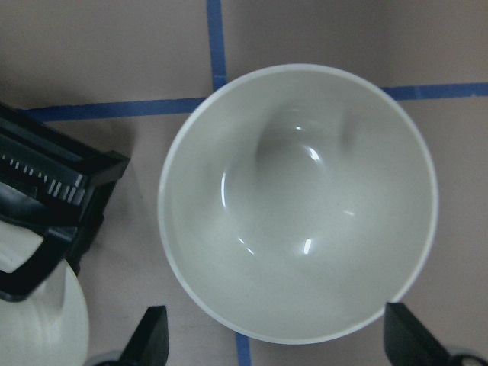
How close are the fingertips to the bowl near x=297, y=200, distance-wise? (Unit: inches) approximately 4.6 inches
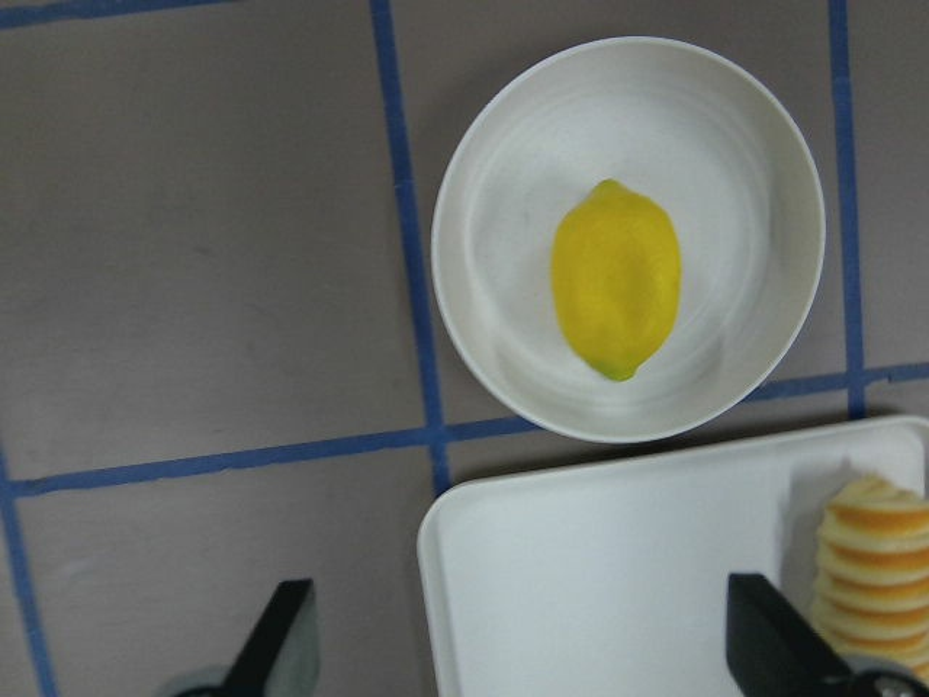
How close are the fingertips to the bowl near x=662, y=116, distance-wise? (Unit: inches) approximately 10.7 inches
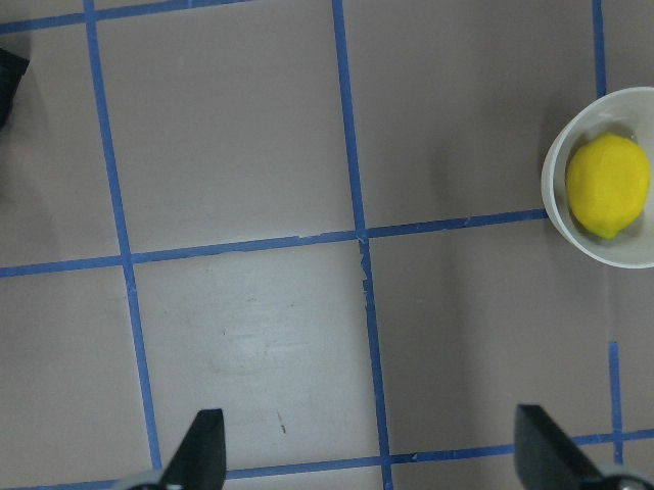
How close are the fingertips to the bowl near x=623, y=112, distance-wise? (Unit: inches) approximately 16.5 inches
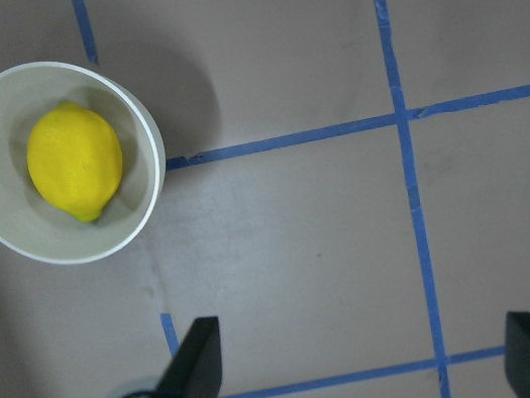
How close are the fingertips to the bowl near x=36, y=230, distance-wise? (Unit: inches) approximately 12.7 inches
